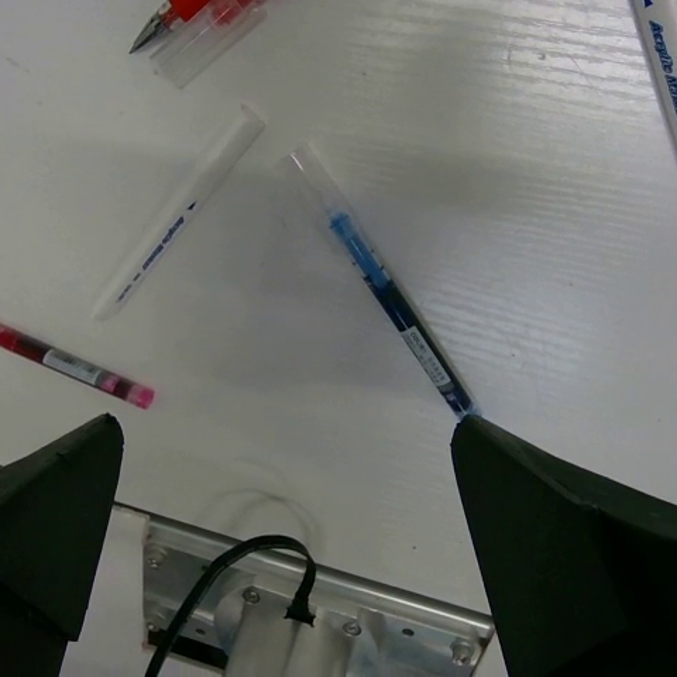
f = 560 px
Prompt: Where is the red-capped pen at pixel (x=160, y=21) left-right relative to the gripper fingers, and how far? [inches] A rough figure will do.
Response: 2 inches to the left.

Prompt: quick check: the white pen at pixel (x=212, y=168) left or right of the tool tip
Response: Left.

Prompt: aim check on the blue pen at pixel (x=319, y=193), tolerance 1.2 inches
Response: Yes.

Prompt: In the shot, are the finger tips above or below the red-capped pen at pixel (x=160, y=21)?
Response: Below.

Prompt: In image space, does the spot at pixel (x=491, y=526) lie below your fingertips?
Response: Yes.

